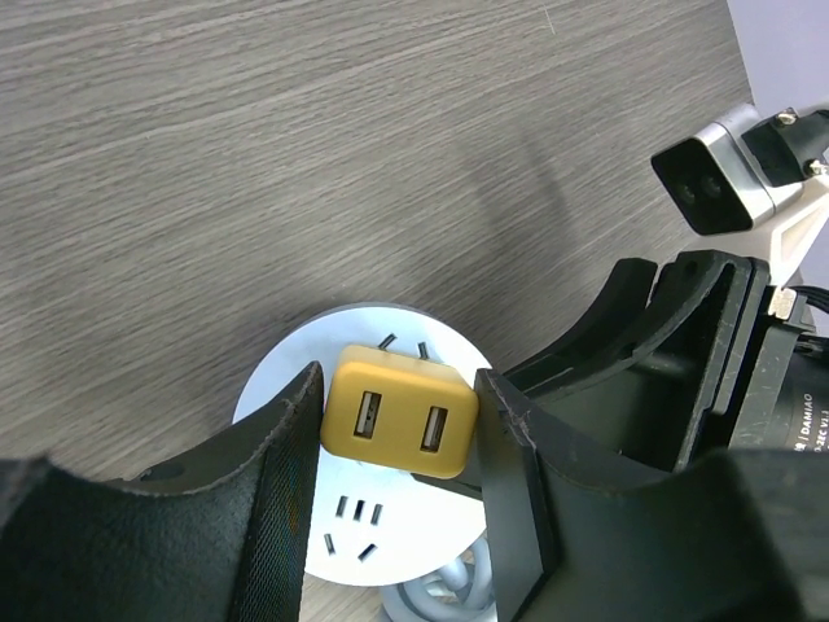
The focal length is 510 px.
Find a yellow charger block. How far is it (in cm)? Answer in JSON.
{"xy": [402, 411], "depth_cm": 13.2}
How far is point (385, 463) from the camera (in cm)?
13.4
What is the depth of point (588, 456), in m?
0.08
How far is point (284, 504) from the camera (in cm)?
9.7
